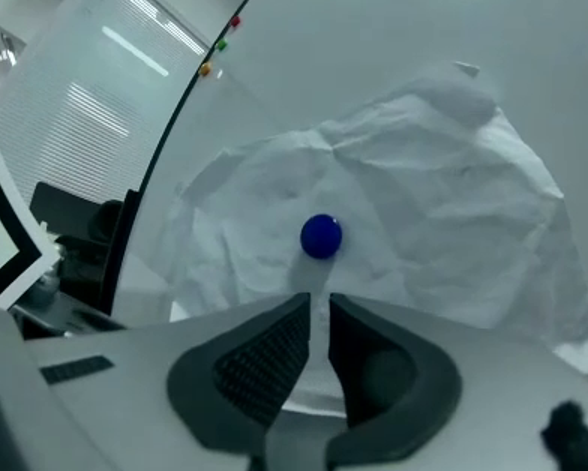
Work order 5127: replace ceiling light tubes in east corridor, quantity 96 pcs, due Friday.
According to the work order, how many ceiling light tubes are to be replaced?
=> 96 pcs
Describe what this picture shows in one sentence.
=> A gripper with two dark fingers points toward a round blue object on a crumpled white sheet, with a bright room and window blinds in the background.
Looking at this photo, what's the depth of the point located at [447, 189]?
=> about 0.112 metres
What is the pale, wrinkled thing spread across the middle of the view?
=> It looks like a crumpled sheet of white paper or similar thin material.
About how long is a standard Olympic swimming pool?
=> An Olympic swimming pool is 50 metres long.
